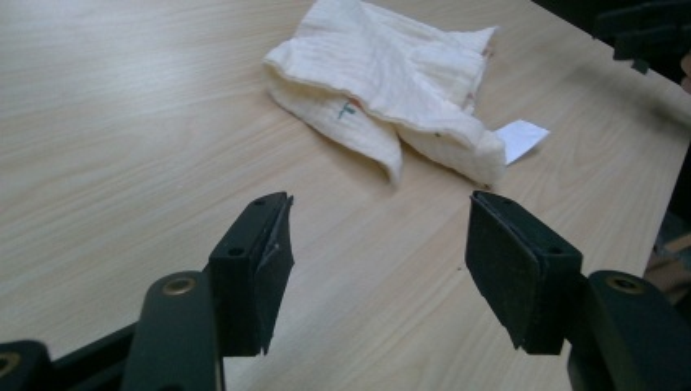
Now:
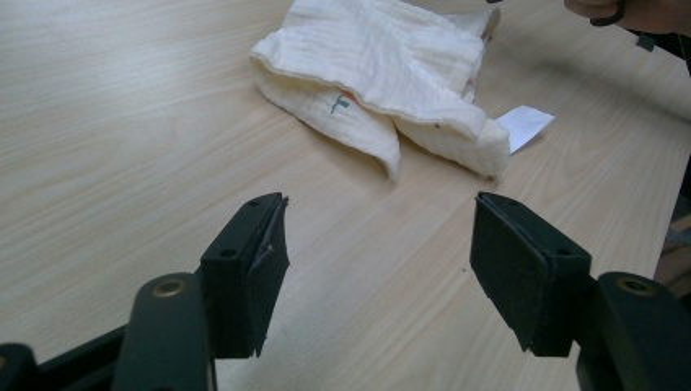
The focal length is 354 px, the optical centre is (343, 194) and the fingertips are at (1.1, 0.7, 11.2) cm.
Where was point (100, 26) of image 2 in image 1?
[122, 29]
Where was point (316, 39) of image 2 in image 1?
[326, 50]
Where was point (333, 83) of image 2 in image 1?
[341, 91]
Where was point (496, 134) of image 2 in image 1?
[493, 145]
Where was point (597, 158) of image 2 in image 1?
[590, 173]
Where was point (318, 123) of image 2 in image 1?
[325, 127]
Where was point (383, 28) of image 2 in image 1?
[390, 41]
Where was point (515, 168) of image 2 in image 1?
[510, 178]
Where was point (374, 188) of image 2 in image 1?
[376, 191]
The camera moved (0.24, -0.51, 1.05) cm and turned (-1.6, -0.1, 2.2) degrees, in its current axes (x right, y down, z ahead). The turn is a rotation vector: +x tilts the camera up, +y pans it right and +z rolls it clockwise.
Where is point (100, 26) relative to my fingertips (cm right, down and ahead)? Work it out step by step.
In image 1: (122, 29)
Lens distortion: small
With the camera's turn undone = (122, 29) rotated by (1.6, 0.1, -2.2) degrees = (114, 26)
Disparity in x = 114 - 100 = 14 px
Pixels from centre = 114 - 343 = -229 px
Depth = (focal length * move right - pixels from centre * move ahead) / disparity = (354 * 0.24 - (-229) * 1.05) / 14 = (84.96 - (-240.45)) / 14 = 325.41 / 14 = 23.2 cm
Right of the camera ~ -16.2 cm
Down from the camera ~ -11.2 cm
Offset = (right, down, depth) - fingertips = (-16.2, -11.2, 23.2) - (1.1, 0.7, 11.2) = (-17.3, -11.9, 12.0) cm
Between the fingers? no
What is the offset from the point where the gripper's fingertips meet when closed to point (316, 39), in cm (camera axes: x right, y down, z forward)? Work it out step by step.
In image 1: (326, 50)
Lens distortion: small
With the camera's turn undone = (326, 50) rotated by (1.6, 0.1, -2.2) degrees = (321, 39)
Disparity in x = 321 - 316 = 5 px, too small to triangulate
Depth ~ 21.8 cm
Right of the camera = (x - centre x) * depth / focal length = (316 - 343) * 21.8 / 354 = -1.7 cm
Down from the camera = (y - centre y) * depth / focal length = (39 - 194) * 21.8 / 354 = -9.5 cm
Offset = (right, down, depth) - fingertips = (-1.7, -9.5, 21.8) - (1.1, 0.7, 11.2) = (-2.8, -10.2, 10.6) cm
Between the fingers? no
